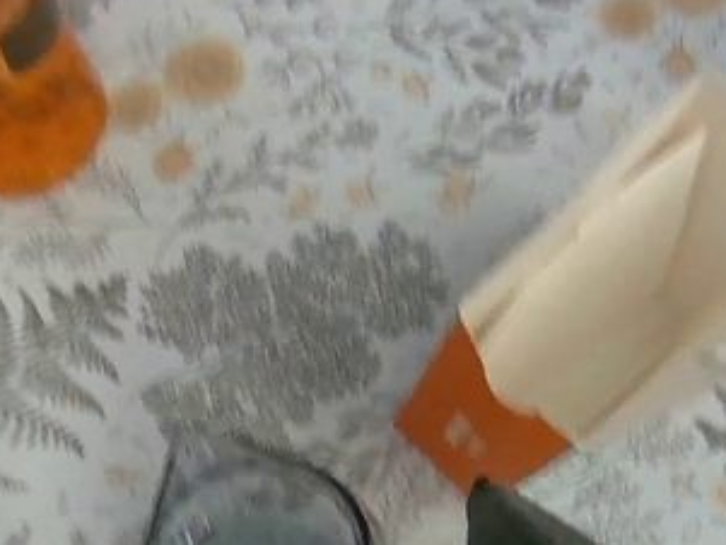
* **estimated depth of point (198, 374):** 0.424 m
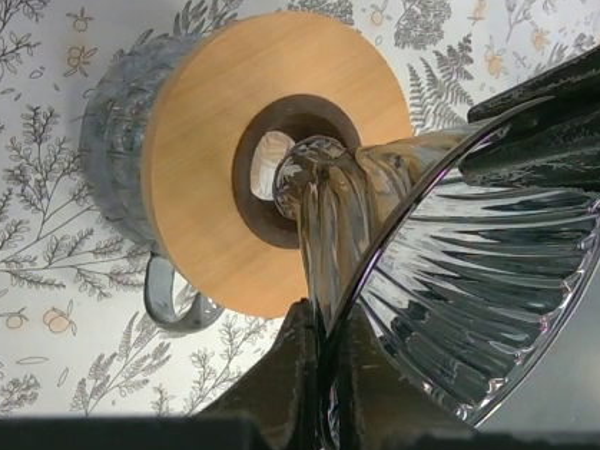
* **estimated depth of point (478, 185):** 0.176 m
